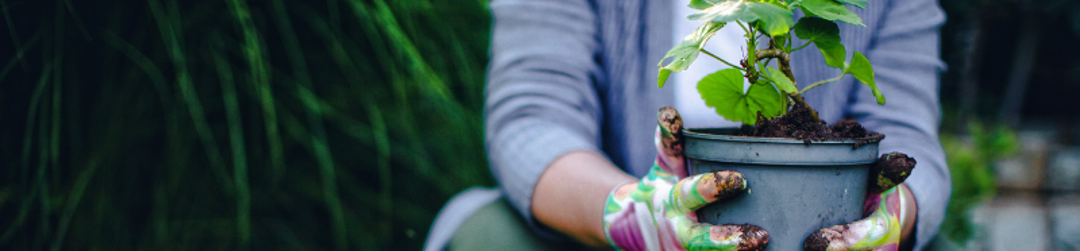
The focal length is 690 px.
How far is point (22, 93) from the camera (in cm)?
73.1
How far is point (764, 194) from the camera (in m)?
0.47
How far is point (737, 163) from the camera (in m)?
0.46
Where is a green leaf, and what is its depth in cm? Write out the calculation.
Location: (736, 99)
Edge pixels: (698, 85), (782, 109)
Size in pixels = sqrt((782 - 698)^2 + (109 - 85)^2) = 87 px
Actual size: about 6.5 cm
Distance = focal length * actual size / size in pixels = 690 * 6.5 / 87 = 51.6 cm
